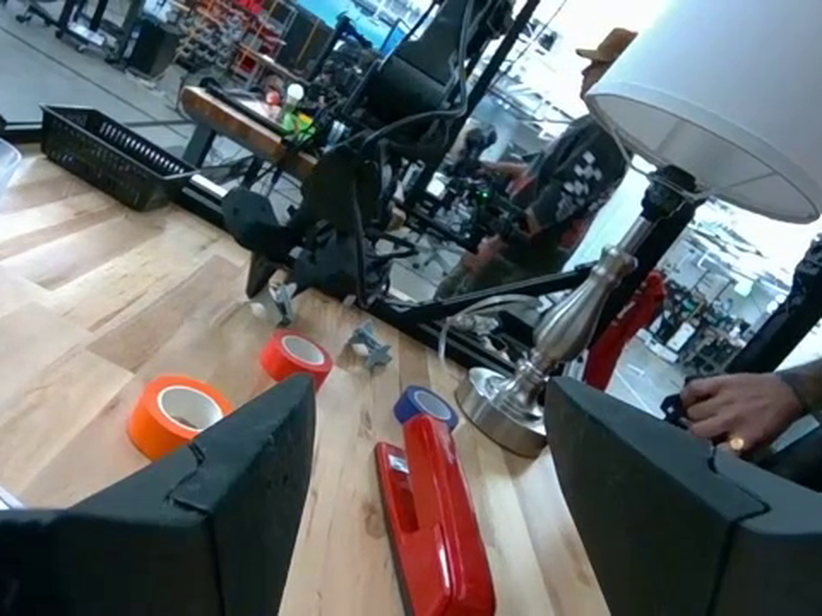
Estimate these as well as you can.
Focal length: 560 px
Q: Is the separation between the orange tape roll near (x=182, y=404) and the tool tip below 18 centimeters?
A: No
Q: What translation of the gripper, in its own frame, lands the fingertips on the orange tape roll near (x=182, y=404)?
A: Left by 14.3 centimeters, down by 12.6 centimeters and forward by 22.5 centimeters
